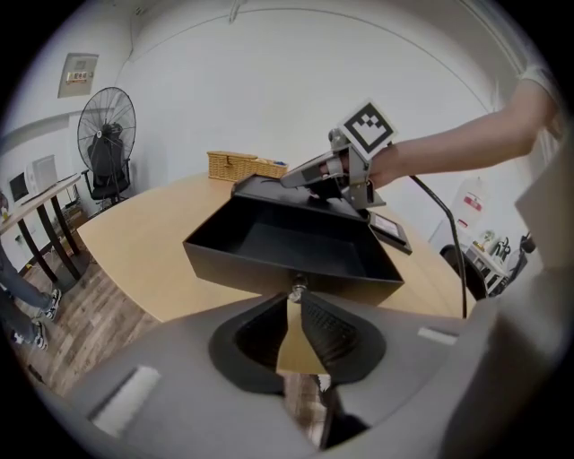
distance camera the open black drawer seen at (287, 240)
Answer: 22.8 cm or so.
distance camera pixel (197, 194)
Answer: 32.5 cm or so.
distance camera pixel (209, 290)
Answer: 12.9 cm or so.
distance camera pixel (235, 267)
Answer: 11.8 cm or so.
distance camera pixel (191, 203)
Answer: 27.7 cm or so.
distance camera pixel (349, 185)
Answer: 20.2 cm or so.
